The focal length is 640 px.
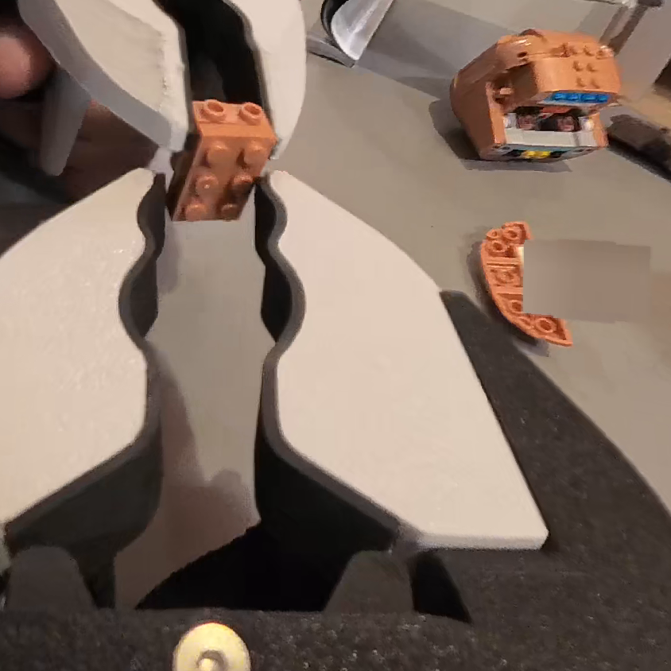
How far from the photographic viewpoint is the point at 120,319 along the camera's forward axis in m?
0.085

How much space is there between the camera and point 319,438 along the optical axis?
0.077m

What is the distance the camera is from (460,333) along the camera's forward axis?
9.4 cm

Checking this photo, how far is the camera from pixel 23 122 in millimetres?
199

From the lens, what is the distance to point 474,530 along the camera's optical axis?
73mm

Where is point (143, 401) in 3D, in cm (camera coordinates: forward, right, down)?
(7.6, -2.3, 0.8)

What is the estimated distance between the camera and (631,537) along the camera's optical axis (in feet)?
0.247

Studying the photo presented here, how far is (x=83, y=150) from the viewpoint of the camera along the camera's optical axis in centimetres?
20.0

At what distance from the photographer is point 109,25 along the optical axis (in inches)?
4.39

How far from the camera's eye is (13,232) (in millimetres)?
223

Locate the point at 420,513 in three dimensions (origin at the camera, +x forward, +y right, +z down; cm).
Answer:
(7.3, 0.8, 1.7)

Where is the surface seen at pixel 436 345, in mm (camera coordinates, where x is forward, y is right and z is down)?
(92, 13, 1)

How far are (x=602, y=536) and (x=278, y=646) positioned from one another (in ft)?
0.119
